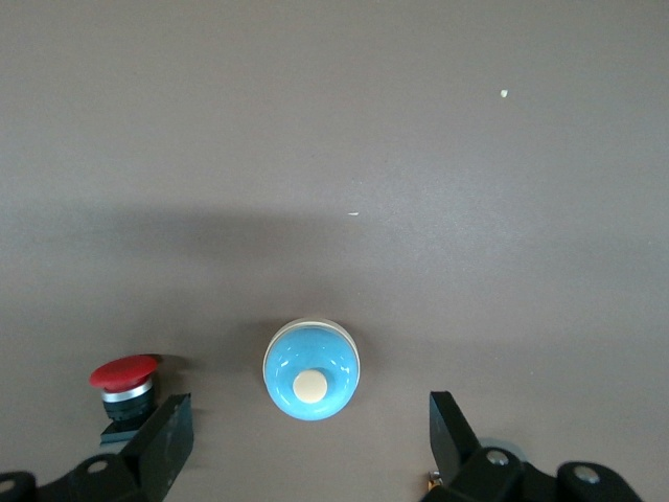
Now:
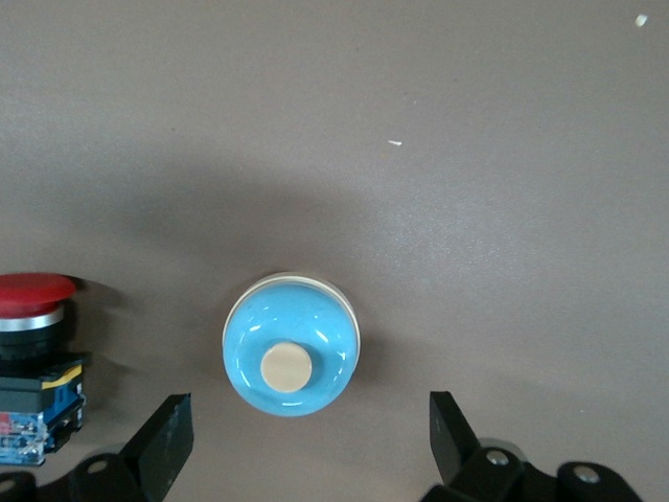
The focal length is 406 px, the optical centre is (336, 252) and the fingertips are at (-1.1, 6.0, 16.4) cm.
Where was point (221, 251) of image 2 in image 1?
[249, 314]
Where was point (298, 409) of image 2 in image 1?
[325, 413]
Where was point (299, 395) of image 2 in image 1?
[323, 403]
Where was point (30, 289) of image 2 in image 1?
[127, 369]
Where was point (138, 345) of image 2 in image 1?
[206, 392]
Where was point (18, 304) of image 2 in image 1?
[125, 381]
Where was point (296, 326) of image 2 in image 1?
[311, 357]
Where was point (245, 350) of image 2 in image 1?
[280, 380]
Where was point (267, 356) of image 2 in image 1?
[295, 381]
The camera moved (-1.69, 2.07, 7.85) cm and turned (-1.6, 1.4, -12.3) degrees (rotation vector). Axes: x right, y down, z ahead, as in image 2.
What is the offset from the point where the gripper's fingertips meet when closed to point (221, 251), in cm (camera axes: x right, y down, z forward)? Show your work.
Match in image 1: (249, 314)
Lens distortion: small
Corrected for the turn = (249, 314) rotated by (1.6, -1.4, 12.3) degrees = (229, 282)
Shift in y = 282 - 251 = 31 px
Pixels from centre = 282 - 252 = 30 px
Depth = (focal length × move down - pixels from centre × move ahead) / shift = (406 × 2.07 - 30 × 7.85) / 31 = (840.42 - 235.5) / 31 = 604.92 / 31 = 19.5 cm
Right of the camera = (x - centre x) × depth / focal length = (221 - 336) × 19.5 / 406 = -5.5 cm
Down from the camera = (y - centre y) × depth / focal length = (251 - 252) × 19.5 / 406 = 0.0 cm
Offset = (right, down, depth) - fingertips = (-5.5, 0.0, 19.5) - (-1.1, 6.0, 16.4) = (-4.4, -6.0, 3.1) cm
Between the fingers? no
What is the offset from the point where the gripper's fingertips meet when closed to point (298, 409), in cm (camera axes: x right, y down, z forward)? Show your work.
Match in image 1: (325, 413)
Lens distortion: small
Corrected for the turn = (325, 413) rotated by (1.6, -1.4, 12.3) degrees = (283, 393)
Shift in y = 393 - 409 = -16 px
Pixels from centre = 393 - 252 = 141 px
Depth = (focal length × move down - pixels from centre × move ahead) / shift = (406 × 2.07 - 141 × 7.85) / (-16) = (840.42 - 1106.85) / (-16) = -266.43 / (-16) = 16.7 cm
Right of the camera = (x - centre x) × depth / focal length = (298 - 336) × 16.7 / 406 = -1.6 cm
Down from the camera = (y - centre y) × depth / focal length = (409 - 252) × 16.7 / 406 = 6.5 cm
Offset = (right, down, depth) - fingertips = (-1.6, 6.5, 16.7) - (-1.1, 6.0, 16.4) = (-0.5, 0.5, 0.3) cm
Between the fingers? yes
